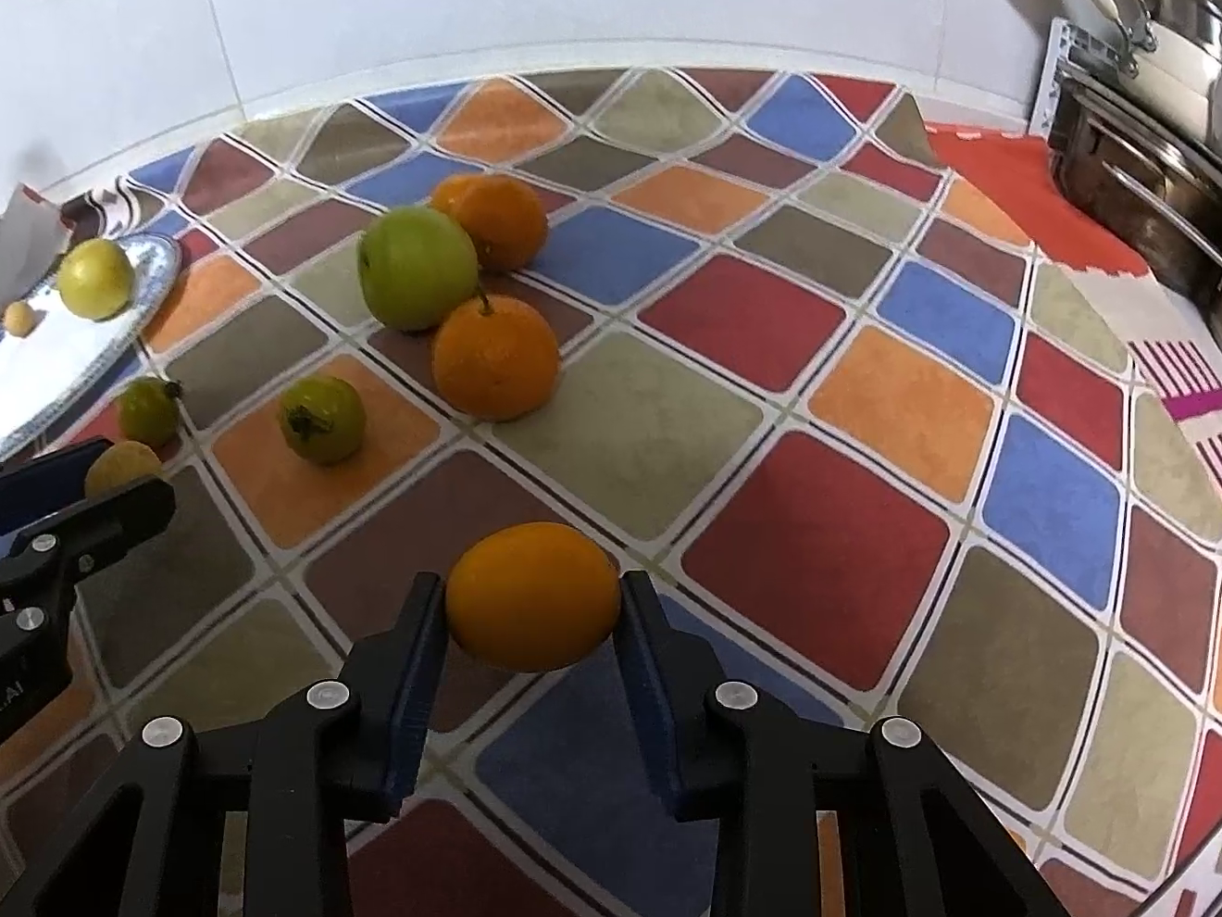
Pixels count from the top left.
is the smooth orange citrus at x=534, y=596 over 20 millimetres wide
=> Yes.
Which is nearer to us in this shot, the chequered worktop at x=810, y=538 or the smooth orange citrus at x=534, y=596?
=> smooth orange citrus
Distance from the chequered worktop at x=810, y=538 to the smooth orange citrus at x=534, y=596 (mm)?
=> 96
